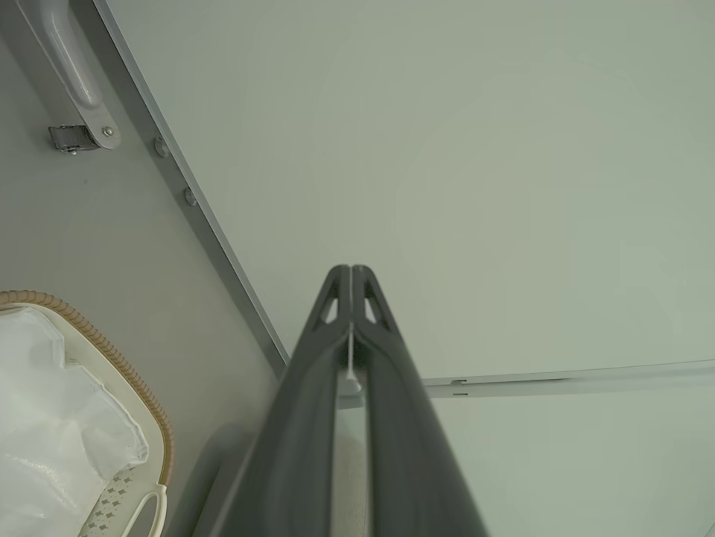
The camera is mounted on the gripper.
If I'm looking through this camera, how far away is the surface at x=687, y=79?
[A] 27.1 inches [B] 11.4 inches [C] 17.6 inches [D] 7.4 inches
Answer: C
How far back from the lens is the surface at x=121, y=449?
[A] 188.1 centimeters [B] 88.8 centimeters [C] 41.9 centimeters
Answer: C
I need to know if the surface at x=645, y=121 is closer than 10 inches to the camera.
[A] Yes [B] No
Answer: B
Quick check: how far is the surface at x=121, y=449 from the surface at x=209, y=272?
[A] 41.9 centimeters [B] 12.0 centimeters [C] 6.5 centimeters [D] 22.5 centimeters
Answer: A
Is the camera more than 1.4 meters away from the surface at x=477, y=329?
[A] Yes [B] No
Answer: B
